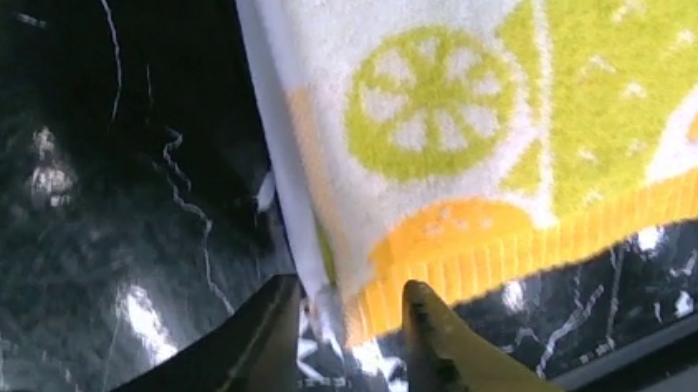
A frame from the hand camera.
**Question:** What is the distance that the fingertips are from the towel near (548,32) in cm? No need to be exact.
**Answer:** Approximately 7 centimetres.

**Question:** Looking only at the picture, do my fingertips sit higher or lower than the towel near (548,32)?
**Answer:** Lower.

